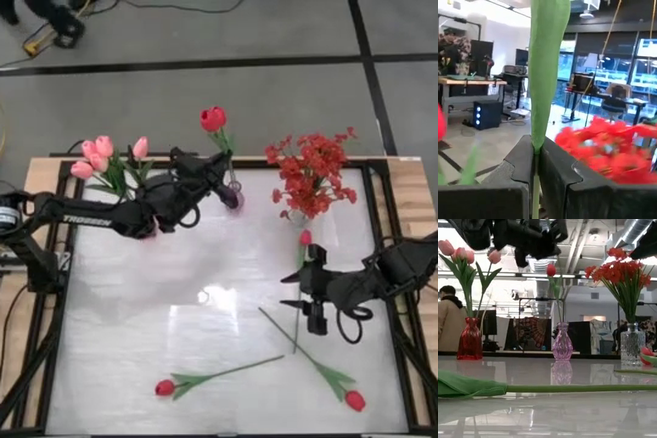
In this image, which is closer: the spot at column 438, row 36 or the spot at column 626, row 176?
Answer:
the spot at column 626, row 176
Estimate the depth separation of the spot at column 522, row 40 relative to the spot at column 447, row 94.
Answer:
1.97 m
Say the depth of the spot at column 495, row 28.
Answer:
4.28 m
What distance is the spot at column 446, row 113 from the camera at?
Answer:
2.92 m
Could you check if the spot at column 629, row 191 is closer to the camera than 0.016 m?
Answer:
no
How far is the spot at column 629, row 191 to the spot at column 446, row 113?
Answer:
3.31 m
